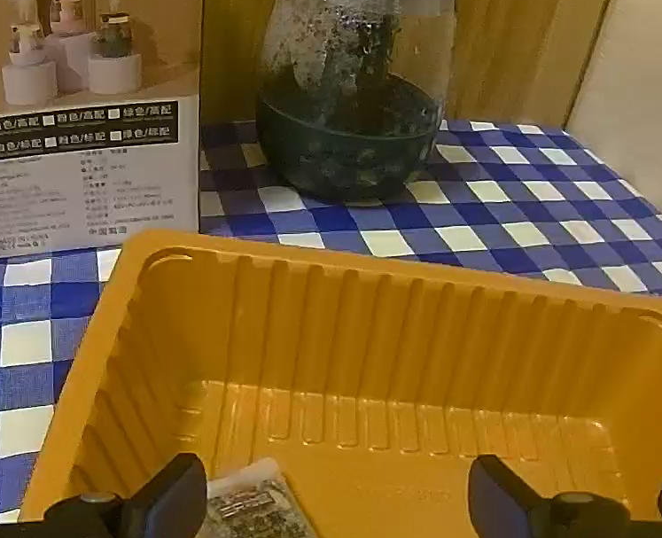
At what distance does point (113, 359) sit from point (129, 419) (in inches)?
0.99

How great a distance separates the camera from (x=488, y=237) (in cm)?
44.9

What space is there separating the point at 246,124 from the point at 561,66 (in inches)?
12.34

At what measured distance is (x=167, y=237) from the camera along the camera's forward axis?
287 millimetres

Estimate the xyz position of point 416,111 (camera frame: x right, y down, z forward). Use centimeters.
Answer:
(5.4, -10.0, 40.8)

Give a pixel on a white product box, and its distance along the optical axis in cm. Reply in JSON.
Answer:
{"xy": [74, 74], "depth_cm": 30.6}

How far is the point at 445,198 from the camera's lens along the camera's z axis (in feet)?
1.575

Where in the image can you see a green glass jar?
(358, 74)

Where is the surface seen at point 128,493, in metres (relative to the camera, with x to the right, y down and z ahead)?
(-0.076, 0.082, 0.227)

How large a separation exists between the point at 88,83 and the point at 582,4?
0.462 meters

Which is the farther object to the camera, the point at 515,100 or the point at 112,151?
the point at 515,100

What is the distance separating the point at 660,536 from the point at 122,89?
313 millimetres

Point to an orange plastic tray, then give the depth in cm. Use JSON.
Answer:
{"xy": [385, 314], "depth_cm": 29.8}

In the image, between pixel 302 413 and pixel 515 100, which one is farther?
pixel 515 100

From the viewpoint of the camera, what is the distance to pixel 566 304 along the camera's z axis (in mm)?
297

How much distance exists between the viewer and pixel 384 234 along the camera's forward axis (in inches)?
16.97

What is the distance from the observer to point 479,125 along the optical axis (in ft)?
1.956

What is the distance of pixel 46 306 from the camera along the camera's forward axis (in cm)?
33.2

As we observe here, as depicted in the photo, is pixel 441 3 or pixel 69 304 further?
pixel 441 3

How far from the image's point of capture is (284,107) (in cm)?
41.1
